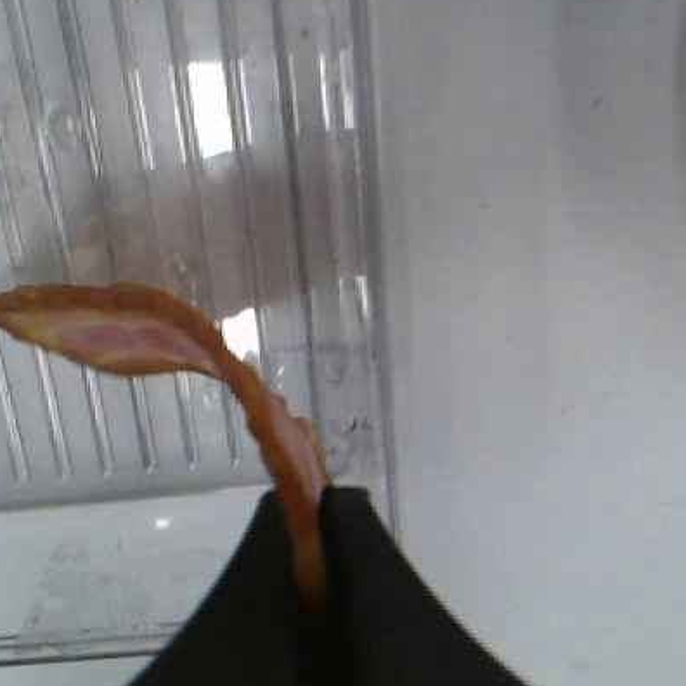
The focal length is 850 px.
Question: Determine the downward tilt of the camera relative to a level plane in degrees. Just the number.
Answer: 70

